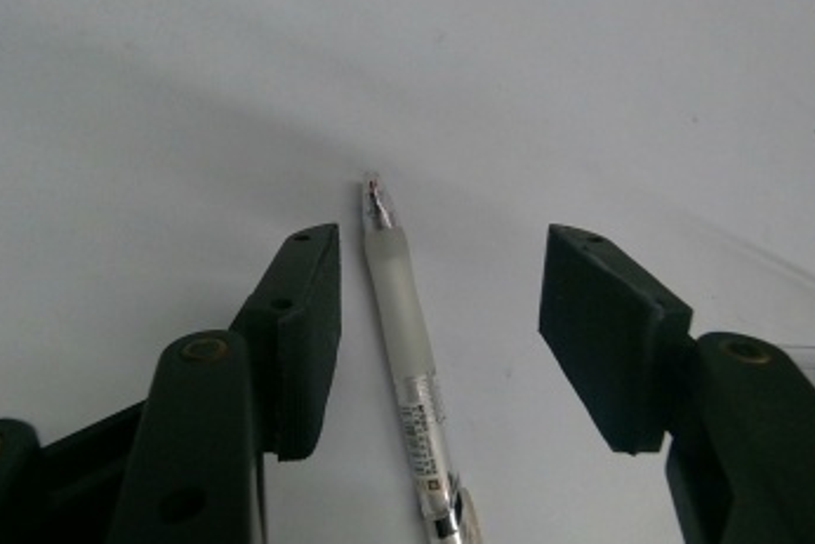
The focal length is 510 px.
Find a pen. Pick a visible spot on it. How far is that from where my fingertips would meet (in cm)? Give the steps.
Where the fingertips would meet: at (452, 270), depth ≈ 11.2 cm
Pen: at (413, 368), depth ≈ 13.4 cm
Forward = object depth − fingertip depth = 13.4 − 11.2 = 2.2 cm
Right of the fingertips ≈ -0.8 cm
Down from the fingertips ≈ 2.6 cm
Distance = √(forward² + right² + down²) = √(2.2² + (-0.8)² + 2.6²) = 3.5 cm
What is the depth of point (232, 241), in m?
0.126
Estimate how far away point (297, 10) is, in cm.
13.9
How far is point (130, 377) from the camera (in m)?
0.113
